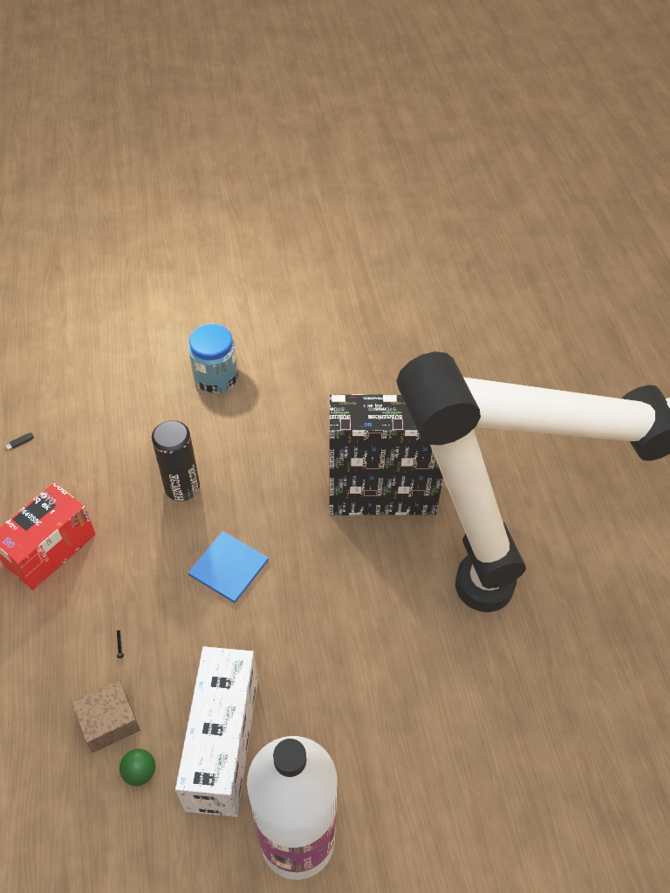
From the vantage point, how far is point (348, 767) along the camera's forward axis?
112.8 centimetres

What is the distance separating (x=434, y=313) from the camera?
1.593 metres

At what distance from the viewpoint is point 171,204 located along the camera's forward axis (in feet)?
5.772

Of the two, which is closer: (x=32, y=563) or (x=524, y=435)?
(x=32, y=563)

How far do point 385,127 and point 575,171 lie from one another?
40.3cm

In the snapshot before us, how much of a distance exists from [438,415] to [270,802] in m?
0.396

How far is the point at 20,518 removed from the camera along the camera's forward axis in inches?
49.08

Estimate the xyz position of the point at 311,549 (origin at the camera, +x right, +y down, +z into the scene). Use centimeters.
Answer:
(-3.3, 14.8, 131.0)

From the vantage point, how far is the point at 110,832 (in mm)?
1081

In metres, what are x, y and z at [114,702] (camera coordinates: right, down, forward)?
(-0.273, 0.318, 1.133)

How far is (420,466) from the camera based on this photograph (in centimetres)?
124.6

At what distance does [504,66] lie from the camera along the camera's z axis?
2.053m

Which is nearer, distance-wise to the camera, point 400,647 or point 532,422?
point 532,422

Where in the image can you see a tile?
(228, 567)

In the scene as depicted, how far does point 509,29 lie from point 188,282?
1092mm

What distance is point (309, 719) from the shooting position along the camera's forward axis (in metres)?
1.164

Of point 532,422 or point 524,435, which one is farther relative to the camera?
point 524,435

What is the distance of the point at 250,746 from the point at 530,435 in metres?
0.642
